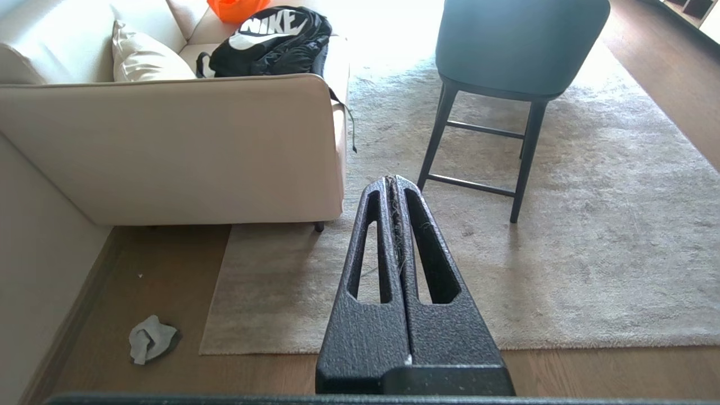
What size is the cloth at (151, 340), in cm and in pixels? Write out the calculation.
Actual size ≈ 11.5 cm
Endpoints: (141, 321), (160, 355)
Size in pixels = √((160 - 141)² + (355 - 321)²) = 39 px
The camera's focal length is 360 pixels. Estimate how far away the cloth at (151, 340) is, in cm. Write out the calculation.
Distance from the camera = focal length × actual size / size in pixels = 360 × 11.5 / 39 = 106.2 cm
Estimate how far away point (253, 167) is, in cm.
100.4
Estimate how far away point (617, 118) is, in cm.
169.7
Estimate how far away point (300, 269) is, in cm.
124.0
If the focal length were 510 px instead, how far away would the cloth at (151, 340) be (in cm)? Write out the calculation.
Distance from the camera = focal length × actual size / size in pixels = 510 × 11.5 / 39 = 150.4 cm
